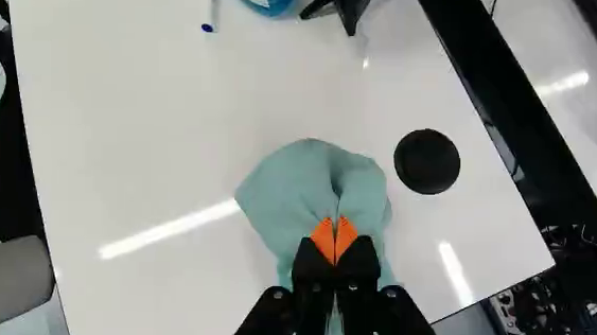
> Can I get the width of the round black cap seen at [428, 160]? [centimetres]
8.9 centimetres
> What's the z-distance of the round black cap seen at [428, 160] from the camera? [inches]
13.3 inches
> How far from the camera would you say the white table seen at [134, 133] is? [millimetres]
342 millimetres
